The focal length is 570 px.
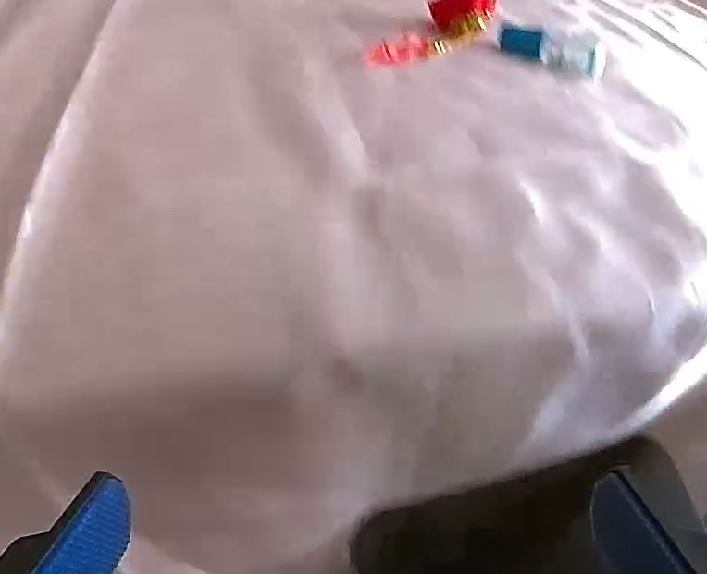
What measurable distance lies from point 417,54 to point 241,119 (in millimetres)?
104

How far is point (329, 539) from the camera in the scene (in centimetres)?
24.0

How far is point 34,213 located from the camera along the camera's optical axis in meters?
0.165

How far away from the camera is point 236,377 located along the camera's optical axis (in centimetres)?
13.6

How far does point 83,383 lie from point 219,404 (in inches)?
1.38

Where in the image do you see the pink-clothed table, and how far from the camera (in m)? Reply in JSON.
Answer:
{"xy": [179, 228], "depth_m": 0.164}

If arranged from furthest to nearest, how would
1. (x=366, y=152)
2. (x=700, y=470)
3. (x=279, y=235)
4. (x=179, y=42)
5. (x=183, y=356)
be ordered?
1. (x=700, y=470)
2. (x=179, y=42)
3. (x=366, y=152)
4. (x=279, y=235)
5. (x=183, y=356)

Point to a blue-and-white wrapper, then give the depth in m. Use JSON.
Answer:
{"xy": [554, 48], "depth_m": 0.265}

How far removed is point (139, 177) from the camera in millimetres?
180

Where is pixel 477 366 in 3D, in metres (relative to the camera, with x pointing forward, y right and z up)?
(0.152, 0.034, -0.022)

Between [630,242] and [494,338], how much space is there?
67 millimetres

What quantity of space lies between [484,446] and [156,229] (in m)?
0.134

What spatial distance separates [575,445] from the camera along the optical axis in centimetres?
23.8

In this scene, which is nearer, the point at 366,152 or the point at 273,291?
the point at 273,291

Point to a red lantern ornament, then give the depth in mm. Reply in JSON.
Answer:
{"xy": [462, 5], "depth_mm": 273}

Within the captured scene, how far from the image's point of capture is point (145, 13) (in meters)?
0.294

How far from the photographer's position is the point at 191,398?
0.134 metres

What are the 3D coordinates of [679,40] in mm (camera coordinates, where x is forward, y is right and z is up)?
(346, 241, 188)

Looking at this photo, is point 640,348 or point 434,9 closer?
point 640,348

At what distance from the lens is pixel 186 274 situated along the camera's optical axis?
15.2 centimetres
